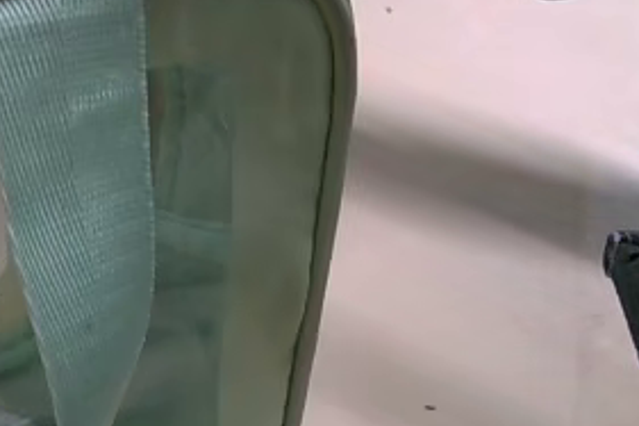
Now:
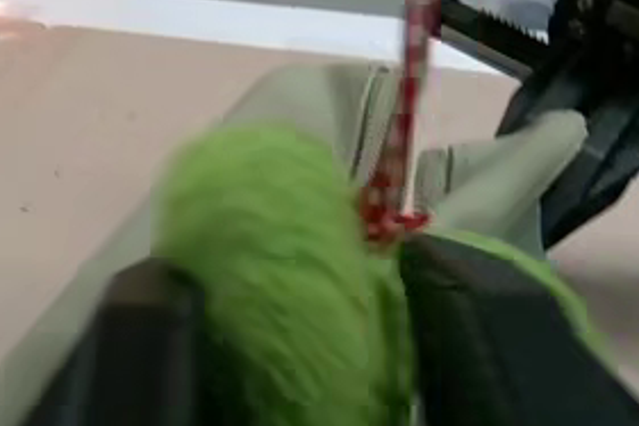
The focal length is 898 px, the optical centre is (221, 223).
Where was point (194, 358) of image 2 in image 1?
on the gripper
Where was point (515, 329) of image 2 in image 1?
on the gripper
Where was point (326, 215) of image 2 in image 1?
moved
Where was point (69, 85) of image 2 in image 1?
out of view
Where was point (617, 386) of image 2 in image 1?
on the gripper
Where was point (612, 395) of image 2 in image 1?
on the gripper
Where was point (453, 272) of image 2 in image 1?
on the gripper
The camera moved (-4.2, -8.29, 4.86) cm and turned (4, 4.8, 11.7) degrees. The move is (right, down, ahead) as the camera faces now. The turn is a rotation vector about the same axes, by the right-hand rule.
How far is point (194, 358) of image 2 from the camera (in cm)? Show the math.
In image 1: it moves with the camera, so can't triangulate
Depth ~ 7.2 cm
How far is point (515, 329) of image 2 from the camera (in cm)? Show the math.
In image 1: it moves with the camera, so can't triangulate
Depth ~ 7.2 cm
